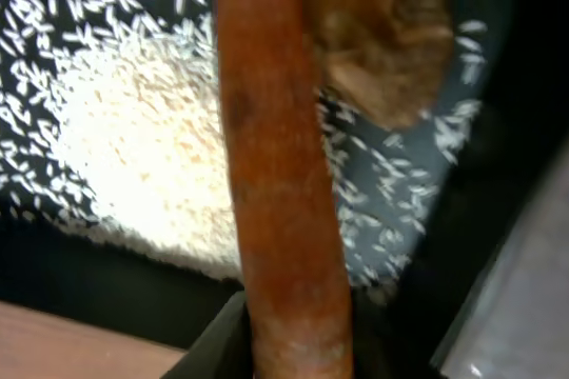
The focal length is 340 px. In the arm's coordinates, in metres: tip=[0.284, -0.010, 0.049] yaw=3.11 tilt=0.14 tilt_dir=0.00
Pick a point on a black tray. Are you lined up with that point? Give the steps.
Black tray: at (60, 262)
Going straight down, the gripper lands at: (322, 208)
Error right in the picture ≈ -0.133 m
Error up in the picture ≈ -0.039 m
Picture right, in the arm's axes = (cos(yaw), sin(yaw)) = (cos(3.11), sin(3.11)) = (-1.000, 0.032)
Picture up, in the arm's axes = (-sin(yaw), cos(yaw)) = (-0.032, -1.000)
Move = error right * picture right + error up * picture up = -0.133 * (-1.000, 0.032) + (-0.039) * (-0.032, -1.000) = (0.134, 0.035) m
Target = tip + move = (0.284, -0.010) + (0.134, 0.035) = (0.418, 0.025) m
Length of the move = sqrt(0.134^2 + 0.035^2) = 0.138 m
Lined up (within 0.02 m)? 0.138 >= 0.02, so no
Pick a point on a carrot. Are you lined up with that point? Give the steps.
Carrot: at (280, 200)
Going straight down, the gripper lands at: (322, 208)
Error right in the picture ≈ -0.003 m
Error up in the picture ≈ 0.038 m
Picture right, in the arm's axes = (cos(yaw), sin(yaw)) = (cos(3.11), sin(3.11)) = (-1.000, 0.032)
Picture up, in the arm's axes = (-sin(yaw), cos(yaw)) = (-0.032, -1.000)
Move = error right * picture right + error up * picture up = -0.003 * (-1.000, 0.032) + 0.038 * (-0.032, -1.000) = (0.002, -0.038) m
Target = tip + move = (0.284, -0.010) + (0.002, -0.038) = (0.286, -0.048) m
Length of the move = sqrt(0.002^2 + (-0.038)^2) = 0.038 m
Lined up (within 0.02 m)? 0.038 >= 0.02, so no
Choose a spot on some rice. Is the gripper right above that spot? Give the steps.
Rice: at (123, 158)
Going straight down, the gripper lands at: (322, 208)
Error right in the picture ≈ -0.089 m
Error up in the picture ≈ 0.017 m
Picture right, in the arm's axes = (cos(yaw), sin(yaw)) = (cos(3.11), sin(3.11)) = (-1.000, 0.032)
Picture up, in the arm's axes = (-sin(yaw), cos(yaw)) = (-0.032, -1.000)
Move = error right * picture right + error up * picture up = -0.089 * (-1.000, 0.032) + 0.017 * (-0.032, -1.000) = (0.088, -0.020) m
Target = tip + move = (0.284, -0.010) + (0.088, -0.020) = (0.372, -0.030) m
Length of the move = sqrt(0.088^2 + (-0.020)^2) = 0.090 m
Lined up (within 0.02 m)? 0.090 >= 0.02, so no
